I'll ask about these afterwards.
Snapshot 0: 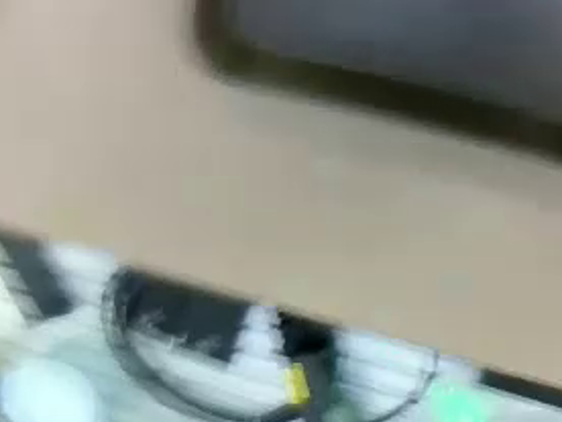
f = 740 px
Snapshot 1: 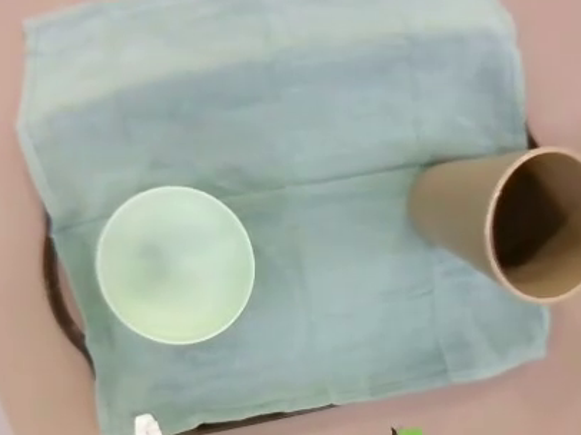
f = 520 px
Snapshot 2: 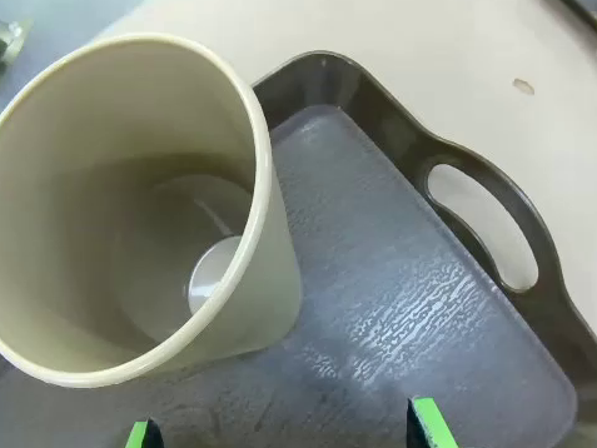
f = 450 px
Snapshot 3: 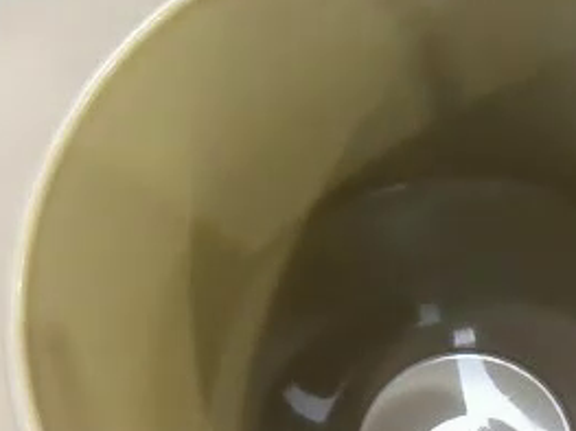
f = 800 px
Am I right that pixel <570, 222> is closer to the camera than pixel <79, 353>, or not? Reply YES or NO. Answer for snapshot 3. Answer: NO
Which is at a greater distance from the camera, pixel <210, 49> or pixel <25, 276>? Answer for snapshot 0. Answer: I'd go with pixel <25, 276>.
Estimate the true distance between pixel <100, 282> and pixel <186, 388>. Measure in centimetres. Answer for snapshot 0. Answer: About 14.3 cm, straight-line.
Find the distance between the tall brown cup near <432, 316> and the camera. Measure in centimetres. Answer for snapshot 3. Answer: The tall brown cup near <432, 316> sits about 17.0 cm away.
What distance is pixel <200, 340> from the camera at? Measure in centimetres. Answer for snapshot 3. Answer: Roughly 14.6 cm from the viewpoint.
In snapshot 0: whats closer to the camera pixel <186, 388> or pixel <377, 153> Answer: The nearer one is pixel <377, 153>.
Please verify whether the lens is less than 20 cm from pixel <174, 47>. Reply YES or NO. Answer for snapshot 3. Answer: YES
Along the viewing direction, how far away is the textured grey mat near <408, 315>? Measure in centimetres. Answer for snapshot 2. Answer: 23.5 cm, roughly.
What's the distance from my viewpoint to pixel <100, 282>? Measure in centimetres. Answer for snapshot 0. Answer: That's 72.8 cm.
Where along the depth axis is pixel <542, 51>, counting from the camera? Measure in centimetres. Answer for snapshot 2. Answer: 27.8 cm or so.
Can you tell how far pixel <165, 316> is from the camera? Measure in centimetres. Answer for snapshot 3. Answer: 13.7 cm from the camera.
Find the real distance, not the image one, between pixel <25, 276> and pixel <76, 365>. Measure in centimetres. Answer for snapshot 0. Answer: roughly 12.0 cm
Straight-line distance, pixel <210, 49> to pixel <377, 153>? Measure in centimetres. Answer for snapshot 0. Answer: 11.9 cm or so.
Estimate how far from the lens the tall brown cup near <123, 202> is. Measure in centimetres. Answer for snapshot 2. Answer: 18.0 cm, roughly.
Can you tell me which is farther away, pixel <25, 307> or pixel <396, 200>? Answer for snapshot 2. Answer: Pixel <396, 200> is further away.
